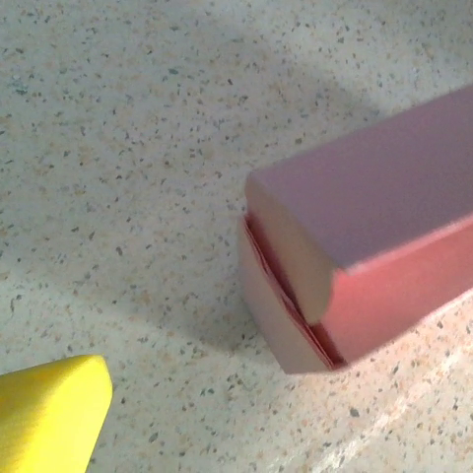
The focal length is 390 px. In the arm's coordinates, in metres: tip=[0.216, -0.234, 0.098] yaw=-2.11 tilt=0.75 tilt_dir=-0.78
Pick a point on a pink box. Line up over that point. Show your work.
Pink box: pixel (371, 231)
Going straight down, the gripper lands at: (257, 356)
Offset right in the image ≈ 0.006 m
Offset up in the image ≈ 0.027 m
Image right, in the arm's axes = (cos(yaw), sin(yaw)) = (cos(-2.11), sin(-2.11)) = (-0.513, -0.858)
Image up, in the arm's axes = (-sin(yaw), cos(yaw)) = (0.858, -0.513)
Move = offset right × image right + offset up × image up = 0.006 × (-0.513, -0.858) + 0.027 × (0.858, -0.513) = (0.020, -0.019) m
Target = tip + move = (0.216, -0.234) + (0.020, -0.019) = (0.236, -0.253) m
Length of the move = √(0.020² + (-0.019)²) = 0.028 m
Lined up to begin with (within 0.02 m)? 0.028 ≥ 0.02, so no
